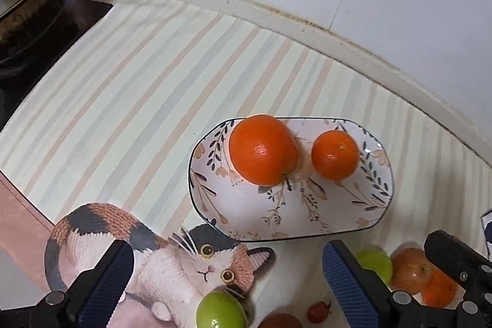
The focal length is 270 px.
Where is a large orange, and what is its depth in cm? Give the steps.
Location: (262, 146)
Endpoints: (238, 123), (285, 174)
Size in pixels = √((285 − 238)² + (174 − 123)²) = 69 px
Physical size ≈ 7.7 cm
Distance = focal length × physical size ÷ size in pixels = 270 × 7.7 ÷ 69 = 30.1 cm
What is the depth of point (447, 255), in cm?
10.0
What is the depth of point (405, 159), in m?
0.367
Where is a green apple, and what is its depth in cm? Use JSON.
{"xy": [220, 318], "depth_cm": 24.1}
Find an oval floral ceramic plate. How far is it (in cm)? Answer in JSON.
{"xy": [308, 205], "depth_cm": 32.7}
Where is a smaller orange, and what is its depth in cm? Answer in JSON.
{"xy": [335, 149], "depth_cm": 30.2}
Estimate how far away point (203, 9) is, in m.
0.467
